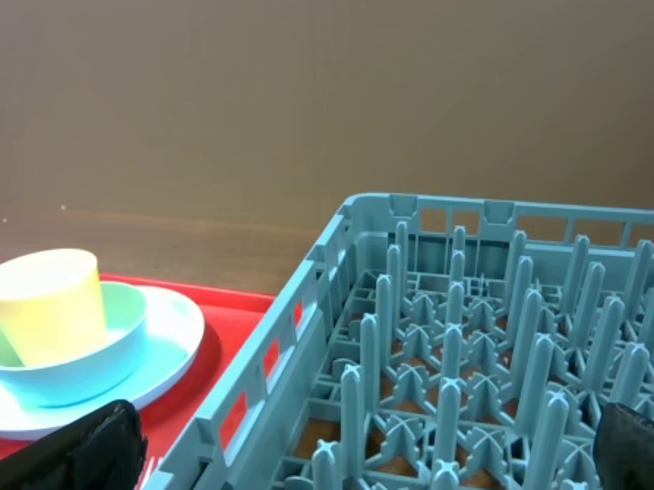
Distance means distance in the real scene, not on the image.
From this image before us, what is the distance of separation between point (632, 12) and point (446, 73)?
0.646 feet

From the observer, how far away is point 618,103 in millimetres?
499

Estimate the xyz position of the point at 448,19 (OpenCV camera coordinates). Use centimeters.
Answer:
(13.5, -24.9, 51.6)

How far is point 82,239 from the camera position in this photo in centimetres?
66.6

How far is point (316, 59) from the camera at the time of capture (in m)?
0.575

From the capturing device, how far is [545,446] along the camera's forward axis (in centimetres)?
23.5

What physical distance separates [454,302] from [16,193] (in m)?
0.728

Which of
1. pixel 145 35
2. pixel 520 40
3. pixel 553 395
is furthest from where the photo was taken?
pixel 145 35

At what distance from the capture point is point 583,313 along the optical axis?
0.376 metres

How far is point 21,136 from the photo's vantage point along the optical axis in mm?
746

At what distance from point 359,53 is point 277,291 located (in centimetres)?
29.3

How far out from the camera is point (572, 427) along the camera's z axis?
11.81 inches

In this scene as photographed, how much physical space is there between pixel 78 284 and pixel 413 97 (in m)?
0.404

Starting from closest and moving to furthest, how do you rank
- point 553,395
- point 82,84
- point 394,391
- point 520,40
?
point 553,395 → point 394,391 → point 520,40 → point 82,84

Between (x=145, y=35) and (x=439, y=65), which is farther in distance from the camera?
(x=145, y=35)

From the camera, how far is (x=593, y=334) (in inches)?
15.24

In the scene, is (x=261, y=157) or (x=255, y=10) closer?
(x=255, y=10)

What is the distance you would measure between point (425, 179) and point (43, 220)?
56.3 cm

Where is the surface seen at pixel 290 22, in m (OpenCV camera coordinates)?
(-0.042, -0.263, 0.567)

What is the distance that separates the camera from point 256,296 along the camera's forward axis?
1.565 feet

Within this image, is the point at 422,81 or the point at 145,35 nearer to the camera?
the point at 422,81

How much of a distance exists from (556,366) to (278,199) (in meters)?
0.427

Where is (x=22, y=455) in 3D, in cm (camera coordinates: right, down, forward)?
(-4.4, 3.1, 7.2)
